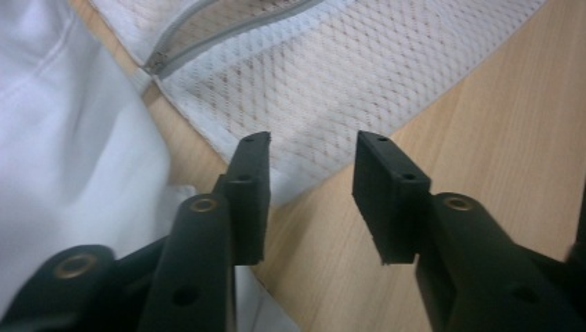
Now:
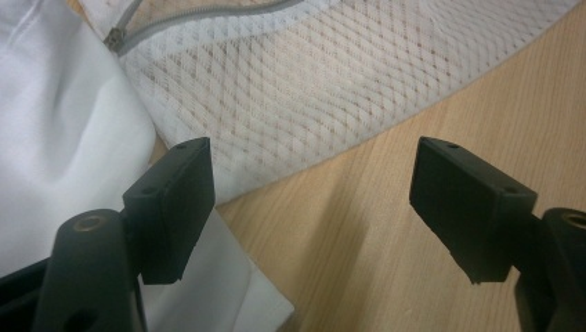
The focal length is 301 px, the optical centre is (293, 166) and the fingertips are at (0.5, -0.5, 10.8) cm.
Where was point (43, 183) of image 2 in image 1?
[58, 207]
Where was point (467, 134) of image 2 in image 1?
[474, 127]
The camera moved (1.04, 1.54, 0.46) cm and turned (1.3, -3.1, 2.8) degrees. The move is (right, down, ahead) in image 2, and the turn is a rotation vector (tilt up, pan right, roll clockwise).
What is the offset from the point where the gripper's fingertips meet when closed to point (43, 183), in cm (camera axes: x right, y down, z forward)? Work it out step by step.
Same point in image 1: (58, 207)
Lens distortion: small
Without the rotation = (58, 207) rotated by (-1.3, 3.1, -2.8) degrees = (85, 223)
Parallax in x = 85 - 43 = 42 px
Pixels from centre = 85 - 293 = -208 px
Depth = (focal length * move right - pixels from centre * move ahead) / parallax = (301 * 1.04 - (-208) * 0.46) / 42 = (313.04 - (-95.68)) / 42 = 408.72 / 42 = 9.7 cm
Right of the camera = (x - centre x) * depth / focal length = (43 - 293) * 9.7 / 301 = -8.1 cm
Down from the camera = (y - centre y) * depth / focal length = (183 - 166) * 9.7 / 301 = 0.5 cm
Offset = (right, down, depth) - fingertips = (-8.1, 0.5, 9.7) - (0.5, -0.5, 10.8) = (-8.6, 1.0, -1.1) cm
Between the fingers? no
